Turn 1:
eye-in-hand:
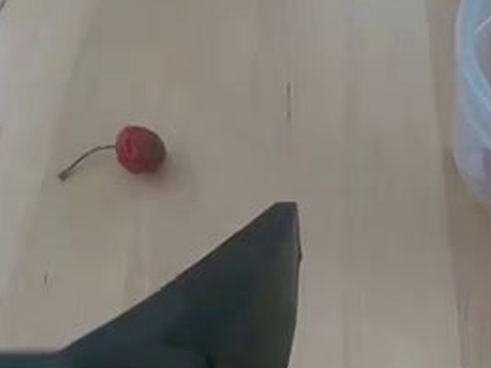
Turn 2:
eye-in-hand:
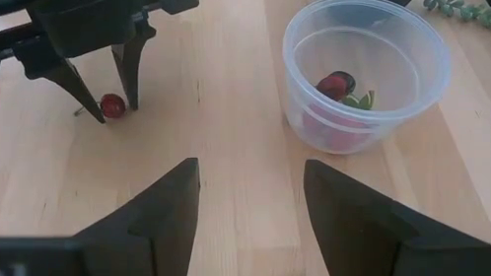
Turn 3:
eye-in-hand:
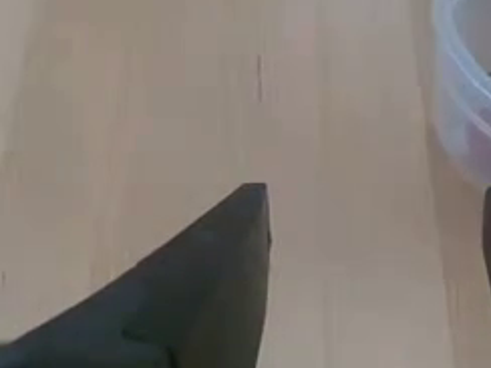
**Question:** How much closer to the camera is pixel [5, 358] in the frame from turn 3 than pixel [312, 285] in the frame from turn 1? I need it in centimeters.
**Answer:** 21.8

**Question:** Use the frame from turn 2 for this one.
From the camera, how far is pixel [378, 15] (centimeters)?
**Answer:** 23.9

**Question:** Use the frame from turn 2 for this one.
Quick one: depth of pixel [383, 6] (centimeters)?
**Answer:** 23.6

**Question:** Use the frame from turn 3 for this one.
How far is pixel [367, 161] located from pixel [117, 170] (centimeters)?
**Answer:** 10.6

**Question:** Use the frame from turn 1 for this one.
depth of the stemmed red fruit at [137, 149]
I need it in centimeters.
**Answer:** 28.3

